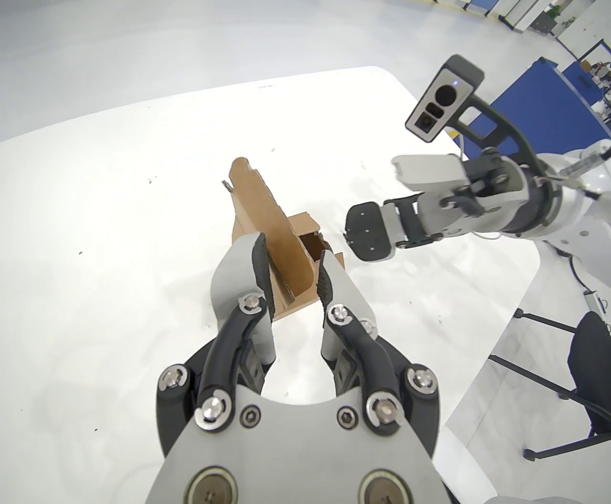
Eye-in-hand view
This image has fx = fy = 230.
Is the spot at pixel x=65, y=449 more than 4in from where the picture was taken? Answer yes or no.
Yes.

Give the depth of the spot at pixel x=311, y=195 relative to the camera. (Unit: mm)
Roughly 339mm.

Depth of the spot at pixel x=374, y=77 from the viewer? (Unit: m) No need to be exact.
Roughly 0.51m.

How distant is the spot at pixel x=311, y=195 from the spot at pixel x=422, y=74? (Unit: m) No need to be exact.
Roughly 2.87m.

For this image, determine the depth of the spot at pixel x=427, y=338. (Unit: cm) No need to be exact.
Roughly 31cm.

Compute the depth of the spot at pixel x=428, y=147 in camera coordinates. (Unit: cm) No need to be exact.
Roughly 47cm.

